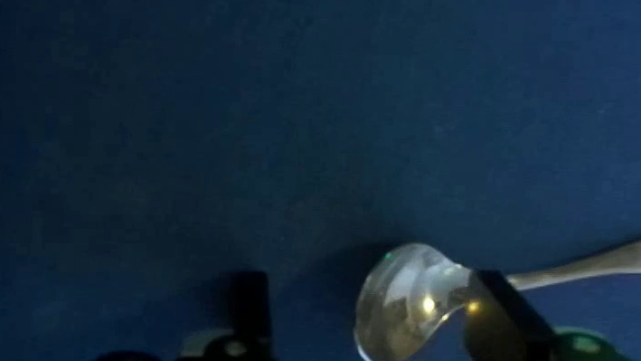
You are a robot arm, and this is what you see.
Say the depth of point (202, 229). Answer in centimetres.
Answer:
15.4
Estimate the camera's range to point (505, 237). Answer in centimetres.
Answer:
21.6
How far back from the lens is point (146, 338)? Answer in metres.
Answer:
0.148
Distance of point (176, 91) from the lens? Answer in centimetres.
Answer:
14.8
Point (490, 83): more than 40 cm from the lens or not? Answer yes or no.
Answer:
no
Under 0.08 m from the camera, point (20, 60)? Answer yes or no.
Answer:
no
